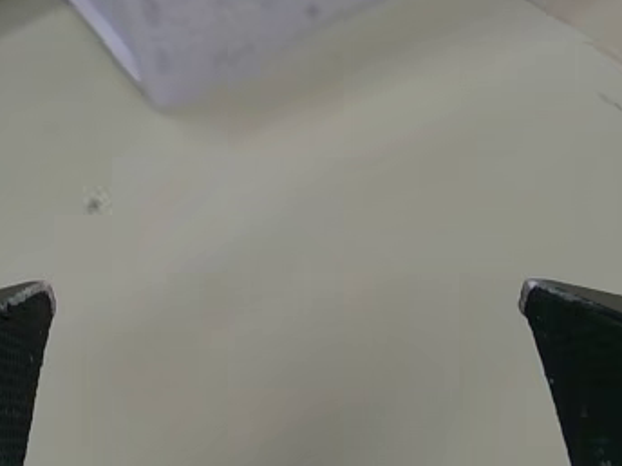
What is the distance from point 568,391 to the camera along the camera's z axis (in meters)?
0.09

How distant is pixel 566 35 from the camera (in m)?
0.34

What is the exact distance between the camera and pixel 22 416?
0.08 metres

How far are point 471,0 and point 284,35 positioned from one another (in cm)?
9.8

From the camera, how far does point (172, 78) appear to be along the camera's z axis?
0.999 ft

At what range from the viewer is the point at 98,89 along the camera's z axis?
0.33 metres

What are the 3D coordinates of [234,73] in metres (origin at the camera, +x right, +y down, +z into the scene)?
(-0.036, -0.074, 0.328)

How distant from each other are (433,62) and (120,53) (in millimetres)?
145

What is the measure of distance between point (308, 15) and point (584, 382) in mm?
272

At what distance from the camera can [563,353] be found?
96 mm

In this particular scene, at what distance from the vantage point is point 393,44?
34.3cm

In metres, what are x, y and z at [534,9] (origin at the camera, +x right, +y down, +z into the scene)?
(0.106, -0.107, 0.355)

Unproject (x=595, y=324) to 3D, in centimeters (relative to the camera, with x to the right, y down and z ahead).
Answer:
(3.3, 1.1, 8.8)

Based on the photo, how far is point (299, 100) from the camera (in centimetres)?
32.4

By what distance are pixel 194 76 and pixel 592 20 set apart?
0.622ft

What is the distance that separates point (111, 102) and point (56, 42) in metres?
0.06

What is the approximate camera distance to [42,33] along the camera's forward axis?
0.35 meters

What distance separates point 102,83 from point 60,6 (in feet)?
0.21
